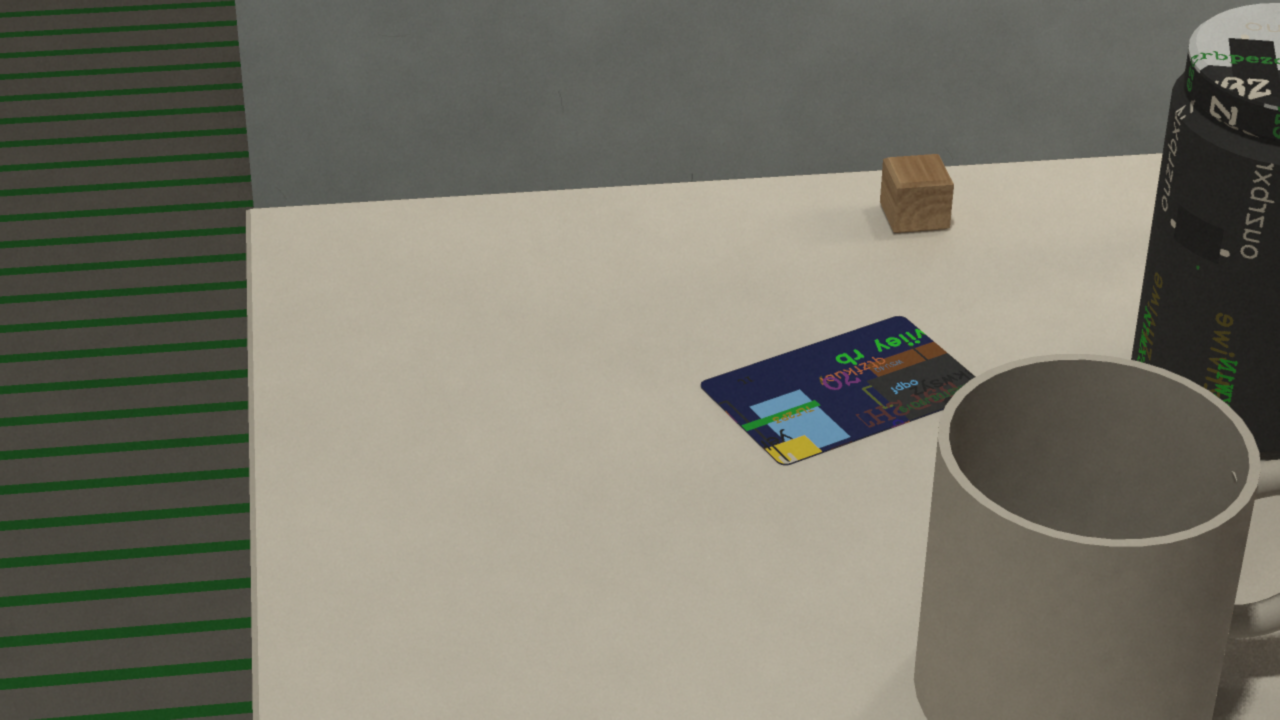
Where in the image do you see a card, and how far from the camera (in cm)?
[839,389], 85.7 cm

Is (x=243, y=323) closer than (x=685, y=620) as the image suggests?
No

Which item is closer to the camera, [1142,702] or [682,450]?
[1142,702]

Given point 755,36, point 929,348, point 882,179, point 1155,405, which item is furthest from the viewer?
point 755,36

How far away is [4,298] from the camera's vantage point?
2.243 meters

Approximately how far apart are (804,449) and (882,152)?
591 millimetres

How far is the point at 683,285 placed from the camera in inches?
35.84

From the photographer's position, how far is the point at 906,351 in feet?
2.874

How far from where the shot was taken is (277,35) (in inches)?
51.34

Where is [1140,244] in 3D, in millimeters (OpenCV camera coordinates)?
(188, -43, 937)

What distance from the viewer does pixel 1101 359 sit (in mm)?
719

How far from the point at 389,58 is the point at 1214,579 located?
744mm

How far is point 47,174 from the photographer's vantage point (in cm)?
242.0

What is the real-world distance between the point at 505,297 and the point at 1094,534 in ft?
0.820

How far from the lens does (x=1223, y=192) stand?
778 millimetres

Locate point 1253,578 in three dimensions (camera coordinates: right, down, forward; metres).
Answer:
(0.191, 0.068, 0.778)

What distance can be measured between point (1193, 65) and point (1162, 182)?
0.044 meters

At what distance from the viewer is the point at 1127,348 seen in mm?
881
